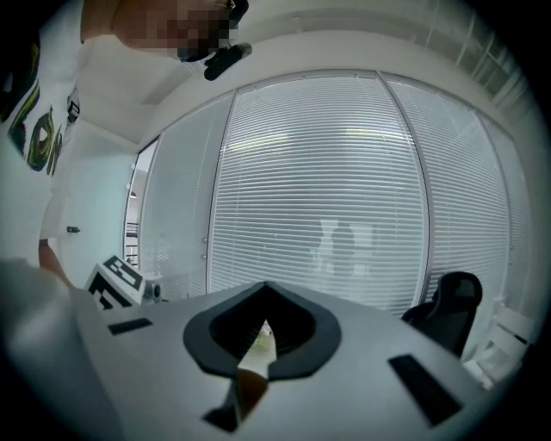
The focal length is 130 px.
direct distance the point at (x=239, y=235)–the point at (x=204, y=236) (centimetres)	25.0
the point at (x=263, y=170) to the point at (x=255, y=176) dist (centimetres)	5.4
camera depth of the point at (x=202, y=217) (centimetres)	73.6
depth to the point at (x=173, y=114) (centimetres)	114.8
the point at (x=339, y=242) distance from the point at (x=173, y=114) (centimetres)	220.6
camera-to-point at (x=239, y=235) distance (centimetres)	64.4
the point at (x=263, y=170) z-depth (centimetres)	64.2
the point at (x=339, y=242) camera depth (centimetres)	50.3
